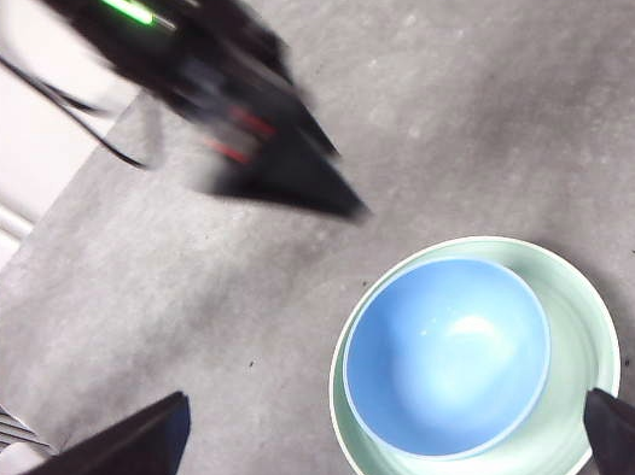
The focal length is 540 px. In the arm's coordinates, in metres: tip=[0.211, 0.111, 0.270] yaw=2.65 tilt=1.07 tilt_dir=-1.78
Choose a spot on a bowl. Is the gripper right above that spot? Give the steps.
Bowl: pixel (443, 358)
Going straight down, the gripper lands: below the image
Offset right in the image ~ -0.068 m
Offset up in the image ~ 0.136 m
Image right, in the arm's axes = (cos(yaw), sin(yaw)) = (cos(2.65), sin(2.65)) = (-0.882, 0.472)
Image up, in the arm's axes = (-sin(yaw), cos(yaw)) = (-0.472, -0.882)
Move = offset right * image right + offset up * image up = -0.068 * (-0.882, 0.472) + 0.136 * (-0.472, -0.882) = (-0.004, -0.152) m
Target = tip + move = (0.211, 0.111) + (-0.004, -0.152) = (0.207, -0.041) m
Length of the move = sqrt((-0.004)**2 + (-0.152)**2) = 0.152 m
Lined up (within 0.02 m)? 0.152 >= 0.02, so no
